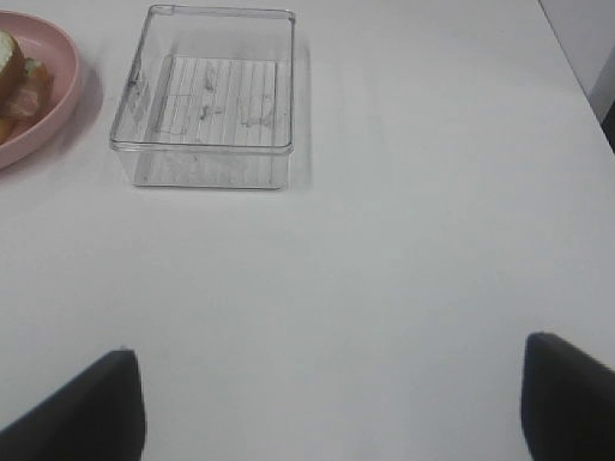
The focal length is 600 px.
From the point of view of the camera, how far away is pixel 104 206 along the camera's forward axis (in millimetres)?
455

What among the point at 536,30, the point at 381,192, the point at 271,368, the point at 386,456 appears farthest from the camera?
the point at 536,30

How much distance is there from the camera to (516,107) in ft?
1.79

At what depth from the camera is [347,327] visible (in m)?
0.40

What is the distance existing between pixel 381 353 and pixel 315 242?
9.9cm

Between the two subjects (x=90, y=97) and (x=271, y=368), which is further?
(x=90, y=97)

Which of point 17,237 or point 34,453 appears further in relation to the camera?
point 17,237

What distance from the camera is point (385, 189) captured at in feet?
1.56

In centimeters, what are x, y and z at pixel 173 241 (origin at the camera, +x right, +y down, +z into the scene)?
(-9.7, 0.8, 43.6)

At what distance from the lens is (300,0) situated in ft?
2.10

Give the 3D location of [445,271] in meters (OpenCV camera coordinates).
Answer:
(0.098, 0.029, 0.426)

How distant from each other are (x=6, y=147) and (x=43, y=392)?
191mm

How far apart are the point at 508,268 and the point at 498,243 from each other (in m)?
0.02

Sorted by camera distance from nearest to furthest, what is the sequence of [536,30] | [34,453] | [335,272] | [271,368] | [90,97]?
[34,453] → [271,368] → [335,272] → [90,97] → [536,30]

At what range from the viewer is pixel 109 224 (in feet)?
1.46

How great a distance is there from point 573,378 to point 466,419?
279mm

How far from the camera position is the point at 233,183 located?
1.528ft

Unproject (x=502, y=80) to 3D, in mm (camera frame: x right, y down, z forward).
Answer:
(186, -143, 569)

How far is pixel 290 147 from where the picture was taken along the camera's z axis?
44.5 cm

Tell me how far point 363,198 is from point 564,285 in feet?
0.52

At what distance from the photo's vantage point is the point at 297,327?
15.50 inches

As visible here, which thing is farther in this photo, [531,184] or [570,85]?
[570,85]

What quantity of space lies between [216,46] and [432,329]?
34.2 centimetres
